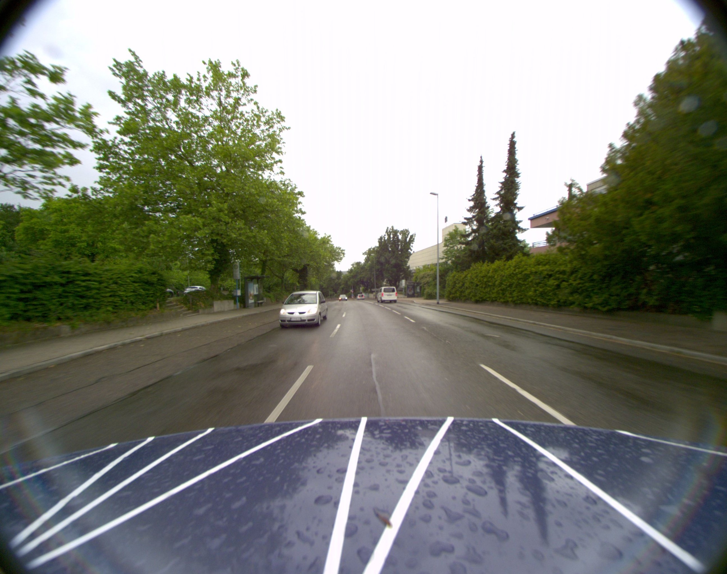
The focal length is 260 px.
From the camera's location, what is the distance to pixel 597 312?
10.9m

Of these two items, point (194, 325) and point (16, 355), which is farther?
point (194, 325)

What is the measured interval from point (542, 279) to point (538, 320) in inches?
141

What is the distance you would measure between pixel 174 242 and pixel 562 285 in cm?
1898

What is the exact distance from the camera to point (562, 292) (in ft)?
40.8

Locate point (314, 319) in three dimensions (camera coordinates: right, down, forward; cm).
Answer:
(-207, 123, 1043)

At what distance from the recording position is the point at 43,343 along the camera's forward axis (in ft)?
24.1

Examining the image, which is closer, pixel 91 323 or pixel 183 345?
pixel 183 345

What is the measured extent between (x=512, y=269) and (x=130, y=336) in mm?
19225

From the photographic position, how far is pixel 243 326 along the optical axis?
1213 centimetres

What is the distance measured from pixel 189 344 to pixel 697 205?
1309cm

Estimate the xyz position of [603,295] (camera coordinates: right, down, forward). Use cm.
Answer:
(974, 23, 1042)

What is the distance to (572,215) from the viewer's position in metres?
8.58

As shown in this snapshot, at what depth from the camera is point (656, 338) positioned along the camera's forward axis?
23.8ft

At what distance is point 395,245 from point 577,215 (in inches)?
1976

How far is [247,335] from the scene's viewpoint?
986 cm

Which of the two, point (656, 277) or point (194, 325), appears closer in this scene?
point (656, 277)

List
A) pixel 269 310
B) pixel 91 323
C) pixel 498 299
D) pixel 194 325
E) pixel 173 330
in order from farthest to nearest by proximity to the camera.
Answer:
pixel 269 310, pixel 498 299, pixel 194 325, pixel 173 330, pixel 91 323

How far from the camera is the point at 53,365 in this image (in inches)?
224

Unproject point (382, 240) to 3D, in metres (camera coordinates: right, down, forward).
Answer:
(4.04, -11.07, 57.93)

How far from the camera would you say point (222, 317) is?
15064 mm

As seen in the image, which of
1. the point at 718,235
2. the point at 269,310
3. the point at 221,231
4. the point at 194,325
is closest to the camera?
the point at 718,235

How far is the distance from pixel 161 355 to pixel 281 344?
3.03 m
